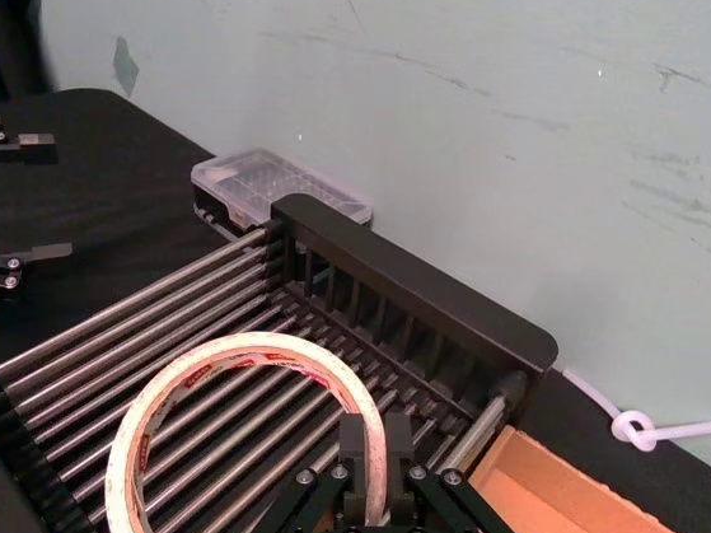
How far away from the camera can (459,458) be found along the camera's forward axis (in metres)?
0.229

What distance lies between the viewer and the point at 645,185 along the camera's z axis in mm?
282

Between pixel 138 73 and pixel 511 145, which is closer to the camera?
pixel 511 145

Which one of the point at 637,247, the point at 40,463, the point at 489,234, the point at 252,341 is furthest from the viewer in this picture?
the point at 489,234

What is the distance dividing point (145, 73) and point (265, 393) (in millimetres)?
499

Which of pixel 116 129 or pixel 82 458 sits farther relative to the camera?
pixel 116 129

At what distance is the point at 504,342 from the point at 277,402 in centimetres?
14.6

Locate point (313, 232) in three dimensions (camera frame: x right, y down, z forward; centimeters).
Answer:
(-2.9, -2.4, 34.5)

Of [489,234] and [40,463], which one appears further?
[489,234]

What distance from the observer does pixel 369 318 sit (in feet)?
1.184

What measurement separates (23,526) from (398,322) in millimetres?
233

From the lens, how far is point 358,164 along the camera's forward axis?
0.439m

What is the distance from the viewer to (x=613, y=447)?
32.8 centimetres

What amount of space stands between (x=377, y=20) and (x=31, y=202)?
375mm

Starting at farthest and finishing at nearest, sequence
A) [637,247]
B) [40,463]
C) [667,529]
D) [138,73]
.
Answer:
[138,73], [637,247], [40,463], [667,529]

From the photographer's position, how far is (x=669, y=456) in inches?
12.87

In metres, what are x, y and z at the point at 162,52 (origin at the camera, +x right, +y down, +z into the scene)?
(-0.228, -0.252, 0.591)

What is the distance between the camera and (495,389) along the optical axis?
26.1cm

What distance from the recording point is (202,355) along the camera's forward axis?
7.38 inches

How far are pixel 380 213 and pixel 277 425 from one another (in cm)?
20.9

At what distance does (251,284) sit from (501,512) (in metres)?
0.228

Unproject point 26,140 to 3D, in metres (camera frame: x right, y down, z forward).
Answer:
(-0.195, -0.075, 0.295)

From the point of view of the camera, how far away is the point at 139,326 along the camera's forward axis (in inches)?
12.00
